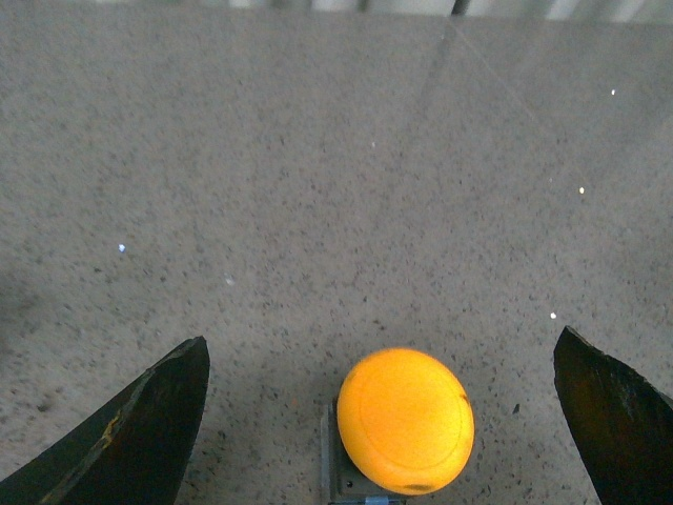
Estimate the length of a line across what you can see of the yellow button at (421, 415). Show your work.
True size ≈ 3.5 cm
Edge pixels: (343, 442), (468, 400)
Size in pixels = √((468 - 343)² + (442 - 400)²) = 132 px
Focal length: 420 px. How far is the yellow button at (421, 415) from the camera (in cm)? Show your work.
Distance from the camera = focal length × true size / size in pixels = 420 × 3.5 / 132 = 11.1 cm
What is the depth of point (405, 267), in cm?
23.7
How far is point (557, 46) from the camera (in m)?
0.48
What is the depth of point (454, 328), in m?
0.22
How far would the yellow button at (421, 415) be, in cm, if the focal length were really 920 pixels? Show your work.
Distance from the camera = focal length × true size / size in pixels = 920 × 3.5 / 132 = 24.4 cm
